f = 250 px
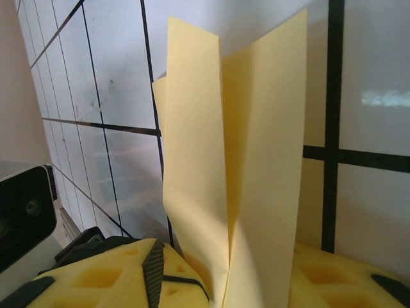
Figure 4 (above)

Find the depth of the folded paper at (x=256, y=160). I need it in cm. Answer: The distance between the lens and the folded paper at (x=256, y=160) is 7.1 centimetres.
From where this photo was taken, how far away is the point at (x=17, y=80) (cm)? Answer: The point at (x=17, y=80) lies at roughly 52.5 centimetres from the camera.
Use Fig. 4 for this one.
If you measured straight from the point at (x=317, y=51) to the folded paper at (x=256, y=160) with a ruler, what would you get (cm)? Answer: The estimated distance from the folded paper at (x=256, y=160) to the point at (x=317, y=51) is 3.4 centimetres.
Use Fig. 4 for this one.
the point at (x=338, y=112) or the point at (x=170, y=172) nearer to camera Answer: Looking at the point at (x=338, y=112) and the point at (x=170, y=172), the camera sits closer to the point at (x=338, y=112).
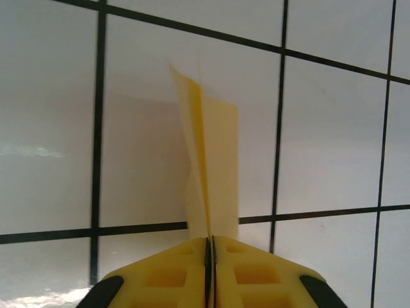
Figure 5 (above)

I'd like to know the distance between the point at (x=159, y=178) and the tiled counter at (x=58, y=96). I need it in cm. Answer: Measured point to point, the point at (x=159, y=178) and the tiled counter at (x=58, y=96) are 5.6 centimetres apart.
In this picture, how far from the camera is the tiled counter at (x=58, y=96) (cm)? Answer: Looking through the camera, the tiled counter at (x=58, y=96) is about 10.6 centimetres away.
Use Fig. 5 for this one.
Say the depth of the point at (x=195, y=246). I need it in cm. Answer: The estimated depth of the point at (x=195, y=246) from the camera is 8.0 centimetres.
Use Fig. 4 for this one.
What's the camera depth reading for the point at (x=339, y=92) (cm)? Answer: Seen from the camera, the point at (x=339, y=92) lies at a depth of 6.6 centimetres.
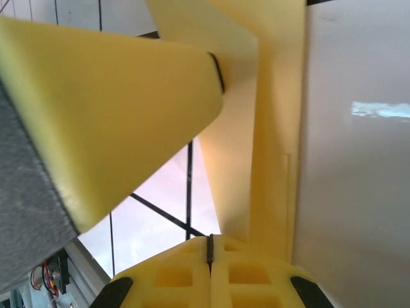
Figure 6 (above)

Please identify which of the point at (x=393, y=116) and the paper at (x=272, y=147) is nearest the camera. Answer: Of the two, the point at (x=393, y=116) and the paper at (x=272, y=147), the one nearest the camera is the point at (x=393, y=116).
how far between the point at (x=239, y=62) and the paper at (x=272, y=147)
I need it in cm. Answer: The point at (x=239, y=62) and the paper at (x=272, y=147) sit about 3.2 centimetres from each other.
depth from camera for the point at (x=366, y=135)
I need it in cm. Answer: The camera depth at the point at (x=366, y=135) is 7.1 centimetres.
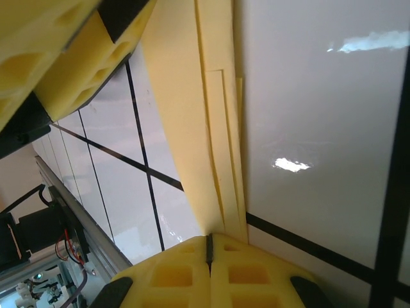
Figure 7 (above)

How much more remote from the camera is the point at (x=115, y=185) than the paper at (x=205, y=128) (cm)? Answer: The point at (x=115, y=185) is more remote from the camera than the paper at (x=205, y=128) by 9.8 centimetres.
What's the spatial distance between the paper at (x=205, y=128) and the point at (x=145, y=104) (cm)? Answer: Between the paper at (x=205, y=128) and the point at (x=145, y=104), the distance is 4.1 centimetres.
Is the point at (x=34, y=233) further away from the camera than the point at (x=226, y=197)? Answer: Yes.
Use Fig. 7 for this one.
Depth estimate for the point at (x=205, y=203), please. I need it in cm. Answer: From where the picture was taken, the point at (x=205, y=203) is about 8.9 centimetres away.
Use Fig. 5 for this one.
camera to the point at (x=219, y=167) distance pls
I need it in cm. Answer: From where the picture was taken, the point at (x=219, y=167) is about 13.7 centimetres away.
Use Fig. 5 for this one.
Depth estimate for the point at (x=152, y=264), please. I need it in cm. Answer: The camera is separated from the point at (x=152, y=264) by 7.0 centimetres.
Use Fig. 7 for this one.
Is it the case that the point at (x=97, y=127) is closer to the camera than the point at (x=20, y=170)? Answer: Yes.
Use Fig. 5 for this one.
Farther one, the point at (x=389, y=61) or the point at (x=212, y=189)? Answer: Checking the point at (x=389, y=61) against the point at (x=212, y=189), the farther from the camera turns out to be the point at (x=389, y=61).
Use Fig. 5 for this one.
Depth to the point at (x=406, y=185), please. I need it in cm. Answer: The point at (x=406, y=185) sits 20.5 centimetres from the camera.
